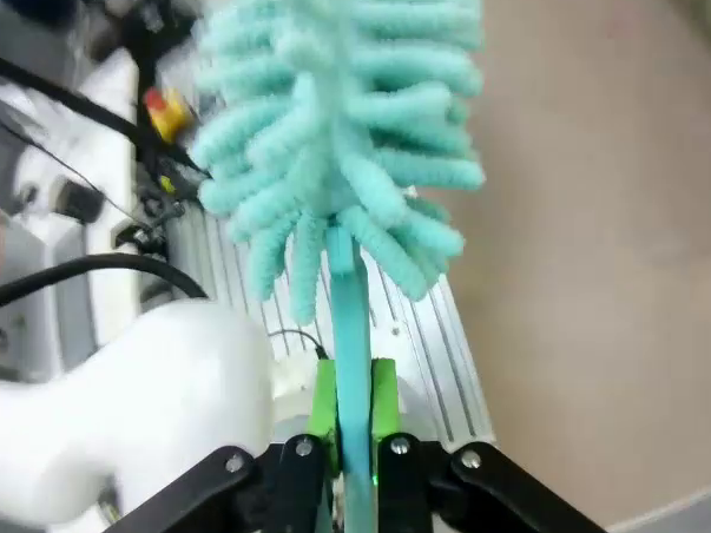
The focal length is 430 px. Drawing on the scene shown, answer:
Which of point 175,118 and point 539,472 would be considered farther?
point 175,118

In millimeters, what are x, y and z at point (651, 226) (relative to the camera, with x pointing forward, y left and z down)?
(350, -292, -40)

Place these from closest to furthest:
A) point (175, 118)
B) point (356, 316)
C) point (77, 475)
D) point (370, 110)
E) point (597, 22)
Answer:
1. point (370, 110)
2. point (356, 316)
3. point (77, 475)
4. point (597, 22)
5. point (175, 118)

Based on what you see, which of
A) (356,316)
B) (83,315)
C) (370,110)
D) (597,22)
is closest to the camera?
(370,110)

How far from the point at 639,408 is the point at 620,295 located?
0.111 meters

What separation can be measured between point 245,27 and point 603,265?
0.386m

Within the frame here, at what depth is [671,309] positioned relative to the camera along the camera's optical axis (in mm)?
329

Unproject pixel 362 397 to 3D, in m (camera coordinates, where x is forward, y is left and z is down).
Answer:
(0.119, -0.002, 0.038)

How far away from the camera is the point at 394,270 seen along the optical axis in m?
0.105

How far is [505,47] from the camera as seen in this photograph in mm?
448

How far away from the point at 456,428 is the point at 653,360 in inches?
10.63

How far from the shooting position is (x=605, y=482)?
1.063 ft

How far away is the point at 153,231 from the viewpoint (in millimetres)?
756

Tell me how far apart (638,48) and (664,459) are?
1.475 ft

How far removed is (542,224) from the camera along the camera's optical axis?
0.398 meters

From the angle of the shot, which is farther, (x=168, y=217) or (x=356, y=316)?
(x=168, y=217)

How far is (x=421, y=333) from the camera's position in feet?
1.840

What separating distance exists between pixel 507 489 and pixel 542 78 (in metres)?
0.466

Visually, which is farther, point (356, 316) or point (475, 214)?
point (475, 214)

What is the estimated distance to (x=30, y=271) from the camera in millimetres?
756

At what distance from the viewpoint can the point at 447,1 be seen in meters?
0.086

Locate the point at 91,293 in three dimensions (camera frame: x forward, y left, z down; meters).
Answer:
(0.718, 0.512, 0.050)
